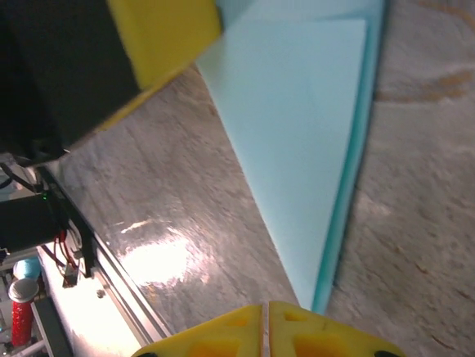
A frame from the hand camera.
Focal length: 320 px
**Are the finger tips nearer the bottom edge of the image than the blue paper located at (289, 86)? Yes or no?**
Yes

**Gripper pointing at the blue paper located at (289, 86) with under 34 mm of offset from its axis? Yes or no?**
No

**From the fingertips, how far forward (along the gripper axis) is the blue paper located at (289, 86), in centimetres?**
3.9 cm

